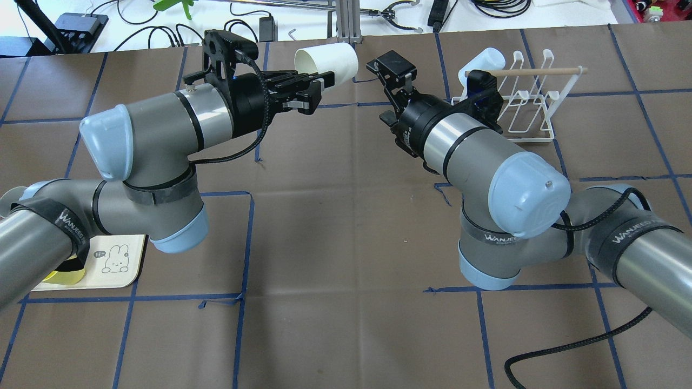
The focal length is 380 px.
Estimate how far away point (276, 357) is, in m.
0.74
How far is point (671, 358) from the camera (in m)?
0.71
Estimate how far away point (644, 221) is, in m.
0.39
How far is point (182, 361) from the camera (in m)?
0.75
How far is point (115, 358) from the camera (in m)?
0.76
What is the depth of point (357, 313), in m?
0.77
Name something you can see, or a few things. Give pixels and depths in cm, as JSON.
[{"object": "black power adapter", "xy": [268, 26], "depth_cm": 121.6}]
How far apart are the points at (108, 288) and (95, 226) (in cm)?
43.1
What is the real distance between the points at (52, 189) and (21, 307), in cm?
54.2
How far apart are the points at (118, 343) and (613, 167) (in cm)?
114.4
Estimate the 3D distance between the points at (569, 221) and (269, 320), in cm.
58.2
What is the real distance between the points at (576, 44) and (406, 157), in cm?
59.0
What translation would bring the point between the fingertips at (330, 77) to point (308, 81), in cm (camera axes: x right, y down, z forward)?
-2.9, 2.0, -4.4
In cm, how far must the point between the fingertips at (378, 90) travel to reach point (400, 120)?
12.6
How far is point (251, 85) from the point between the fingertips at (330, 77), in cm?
15.1
